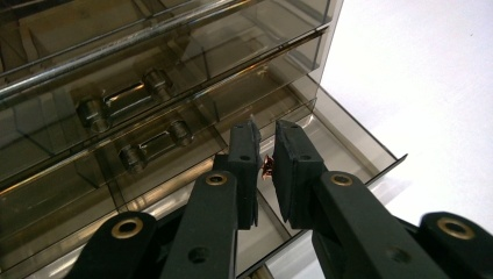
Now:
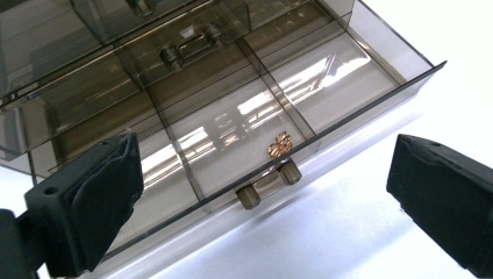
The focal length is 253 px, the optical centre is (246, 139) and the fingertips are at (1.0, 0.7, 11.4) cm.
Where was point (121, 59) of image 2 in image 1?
[75, 165]
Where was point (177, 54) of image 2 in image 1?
[139, 156]
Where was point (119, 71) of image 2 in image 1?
[72, 175]
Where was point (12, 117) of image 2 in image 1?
out of view
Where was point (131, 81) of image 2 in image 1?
[87, 182]
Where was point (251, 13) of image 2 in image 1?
[219, 108]
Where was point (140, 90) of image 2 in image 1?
[96, 188]
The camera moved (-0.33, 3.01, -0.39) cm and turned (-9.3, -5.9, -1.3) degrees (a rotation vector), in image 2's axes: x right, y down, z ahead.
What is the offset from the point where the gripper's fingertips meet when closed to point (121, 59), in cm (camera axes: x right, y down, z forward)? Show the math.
Match in image 1: (75, 165)
Lens distortion: small
Without the rotation = (75, 165) rotated by (9.3, 5.9, 1.3) degrees = (111, 120)
Disparity in y = 120 - 59 = 61 px
Pixels from centre = 120 - 139 = -19 px
Depth = (focal length · move down - pixels from centre · move ahead) / disparity = (253 · 3.01 - (-19) · (-0.39)) / 61 = (761.53 - 7.41) / 61 = 754.12 / 61 = 12.4 cm
Right of the camera = (x - centre x) · depth / focal length = (121 - 246) · 12.4 / 253 = -6.1 cm
Down from the camera = (y - centre y) · depth / focal length = (59 - 139) · 12.4 / 253 = -3.9 cm
From the fingertips = (right, down, depth) - fingertips = (-6.1, -3.9, 12.4) - (1.0, 0.7, 11.4) = (-7.1, -4.6, 1.0) cm
Between the fingers? no
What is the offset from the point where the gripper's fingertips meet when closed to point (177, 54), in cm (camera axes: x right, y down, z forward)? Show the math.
Match in image 1: (139, 156)
Lens distortion: small
Without the rotation = (139, 156) rotated by (9.3, 5.9, 1.3) degrees = (168, 113)
Disparity in y = 113 - 54 = 59 px
Pixels from centre = 113 - 139 = -26 px
Depth = (focal length · move down - pixels from centre · move ahead) / disparity = (253 · 3.01 - (-26) · (-0.39)) / 59 = (761.53 - 10.14) / 59 = 751.39 / 59 = 12.7 cm
Right of the camera = (x - centre x) · depth / focal length = (177 - 246) · 12.7 / 253 = -3.5 cm
Down from the camera = (y - centre y) · depth / focal length = (54 - 139) · 12.7 / 253 = -4.3 cm
From the fingertips = (right, down, depth) - fingertips = (-3.5, -4.3, 12.7) - (1.0, 0.7, 11.4) = (-4.5, -5.0, 1.3) cm
Between the fingers? no
